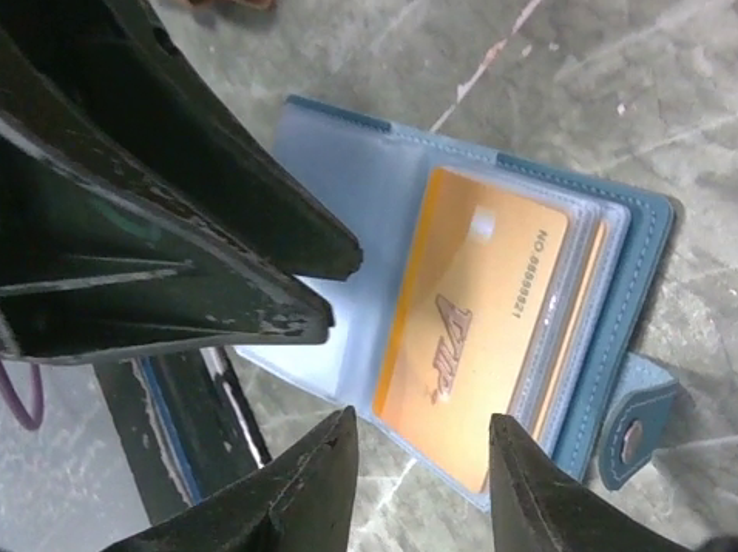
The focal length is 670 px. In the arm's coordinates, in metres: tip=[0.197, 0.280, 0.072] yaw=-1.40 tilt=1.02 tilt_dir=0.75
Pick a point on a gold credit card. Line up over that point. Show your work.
Gold credit card: pixel (480, 261)
Where the gripper would land: (538, 401)
Offset right in the image ~ -0.019 m
Offset up in the image ~ 0.039 m
Image right, in the arm's axes = (cos(yaw), sin(yaw)) = (cos(-1.40), sin(-1.40)) = (0.170, -0.985)
Image up, in the arm's axes = (-sin(yaw), cos(yaw)) = (0.985, 0.170)
Move = offset right * image right + offset up * image up = -0.019 * (0.170, -0.985) + 0.039 * (0.985, 0.170) = (0.035, 0.025) m
New position = tip + move = (0.197, 0.280) + (0.035, 0.025) = (0.232, 0.305) m
Distance to move = sqrt(0.035**2 + 0.025**2) = 0.043 m
Lined up before moving (within 0.02 m)? 0.043 >= 0.02, so no
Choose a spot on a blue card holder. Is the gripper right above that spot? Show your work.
Blue card holder: pixel (358, 159)
Where the gripper would land: (538, 401)
Offset right in the image ~ -0.070 m
Offset up in the image ~ 0.073 m
Image right, in the arm's axes = (cos(yaw), sin(yaw)) = (cos(-1.40), sin(-1.40)) = (0.170, -0.985)
Image up, in the arm's axes = (-sin(yaw), cos(yaw)) = (0.985, 0.170)
Move = offset right * image right + offset up * image up = -0.070 * (0.170, -0.985) + 0.073 * (0.985, 0.170) = (0.060, 0.081) m
New position = tip + move = (0.197, 0.280) + (0.060, 0.081) = (0.257, 0.361) m
Distance to move = sqrt(0.060**2 + 0.081**2) = 0.101 m
Lined up (within 0.02 m)? 0.101 >= 0.02, so no
